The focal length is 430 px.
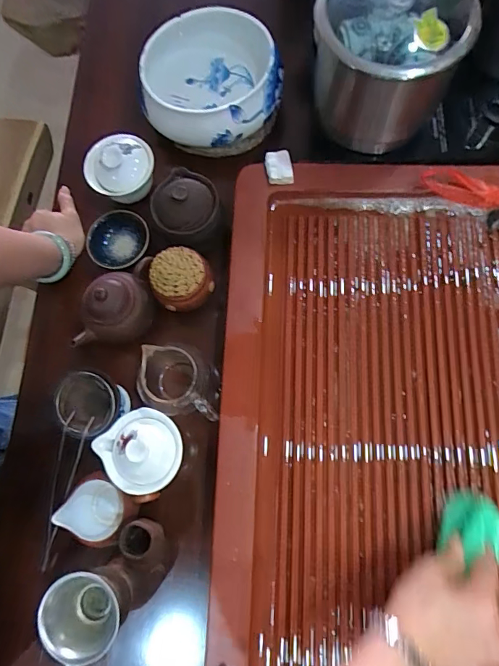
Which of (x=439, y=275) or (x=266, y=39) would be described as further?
(x=266, y=39)

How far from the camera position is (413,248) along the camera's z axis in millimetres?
549

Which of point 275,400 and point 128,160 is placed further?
point 128,160

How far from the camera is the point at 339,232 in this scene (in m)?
0.55

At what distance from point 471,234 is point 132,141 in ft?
1.49

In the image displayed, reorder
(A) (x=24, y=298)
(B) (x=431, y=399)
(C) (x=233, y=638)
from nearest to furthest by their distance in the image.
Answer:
(C) (x=233, y=638), (B) (x=431, y=399), (A) (x=24, y=298)

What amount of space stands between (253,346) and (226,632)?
298 mm

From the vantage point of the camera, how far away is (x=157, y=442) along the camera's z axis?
1.591ft

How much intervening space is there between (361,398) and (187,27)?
21.68 inches

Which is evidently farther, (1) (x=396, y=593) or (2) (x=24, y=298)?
(2) (x=24, y=298)

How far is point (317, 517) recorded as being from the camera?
0.47 m

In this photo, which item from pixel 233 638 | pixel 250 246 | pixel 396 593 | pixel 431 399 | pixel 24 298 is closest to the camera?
pixel 396 593

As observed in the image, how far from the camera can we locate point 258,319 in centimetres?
52.8

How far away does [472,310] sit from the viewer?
51.6 centimetres

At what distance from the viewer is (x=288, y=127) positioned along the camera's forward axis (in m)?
0.61

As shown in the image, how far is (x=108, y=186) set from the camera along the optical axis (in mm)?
586

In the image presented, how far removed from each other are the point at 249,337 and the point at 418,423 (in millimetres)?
219

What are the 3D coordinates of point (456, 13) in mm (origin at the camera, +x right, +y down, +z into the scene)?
(241, -372, 494)

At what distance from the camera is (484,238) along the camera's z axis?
1.765 ft

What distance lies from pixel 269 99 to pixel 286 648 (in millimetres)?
653

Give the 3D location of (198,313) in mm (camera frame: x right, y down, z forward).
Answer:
(-76, -29, 636)

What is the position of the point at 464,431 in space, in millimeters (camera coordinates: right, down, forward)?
(243, 111, 484)

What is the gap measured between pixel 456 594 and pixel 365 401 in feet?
0.65
